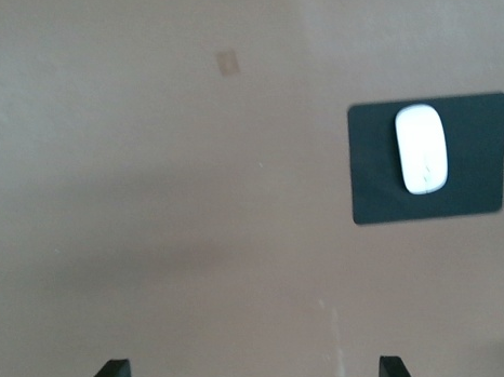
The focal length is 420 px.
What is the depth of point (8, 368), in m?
0.62
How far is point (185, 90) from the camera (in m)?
0.52
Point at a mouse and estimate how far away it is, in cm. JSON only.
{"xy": [421, 147], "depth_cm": 53.7}
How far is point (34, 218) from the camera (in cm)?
56.3
